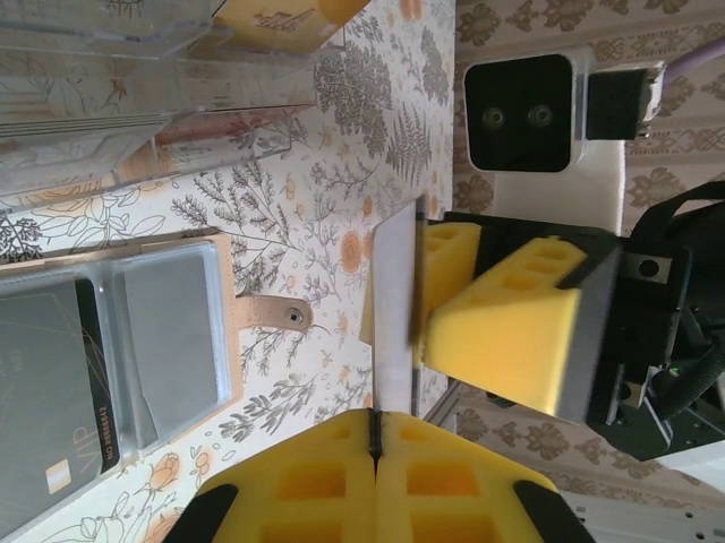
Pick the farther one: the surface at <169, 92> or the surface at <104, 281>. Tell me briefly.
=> It's the surface at <169, 92>.
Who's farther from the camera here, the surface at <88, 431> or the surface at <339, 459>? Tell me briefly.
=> The surface at <88, 431> is further away.
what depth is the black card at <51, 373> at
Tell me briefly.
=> That's 170 mm.
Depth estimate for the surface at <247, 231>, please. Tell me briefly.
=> 282 mm.
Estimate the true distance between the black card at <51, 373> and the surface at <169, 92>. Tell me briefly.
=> Approximately 143 mm.
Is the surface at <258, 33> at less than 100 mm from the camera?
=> no
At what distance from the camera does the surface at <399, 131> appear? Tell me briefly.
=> It's roughly 498 mm from the lens.
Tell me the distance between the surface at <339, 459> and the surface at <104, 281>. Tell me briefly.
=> Straight line: 162 mm.
